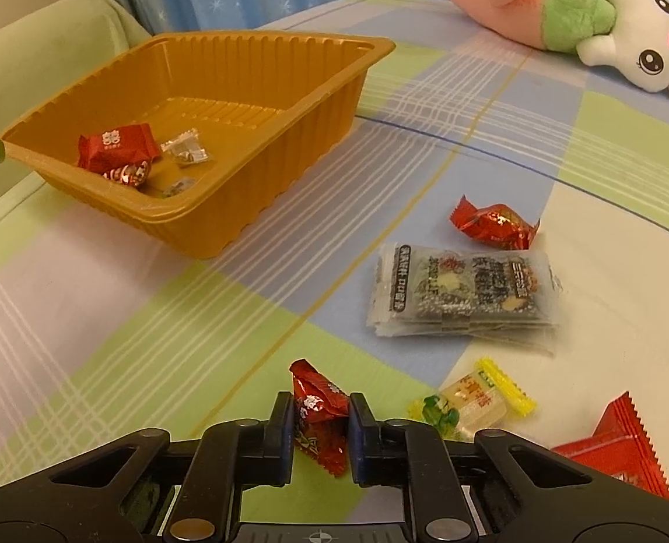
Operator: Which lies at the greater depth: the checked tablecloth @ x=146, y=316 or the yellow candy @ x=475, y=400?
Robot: The checked tablecloth.
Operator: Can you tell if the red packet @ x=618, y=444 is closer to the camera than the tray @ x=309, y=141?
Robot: Yep.
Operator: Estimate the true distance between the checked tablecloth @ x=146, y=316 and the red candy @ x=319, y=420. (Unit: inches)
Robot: About 5.2in.
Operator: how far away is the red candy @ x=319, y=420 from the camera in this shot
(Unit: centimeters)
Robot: About 12.6cm.
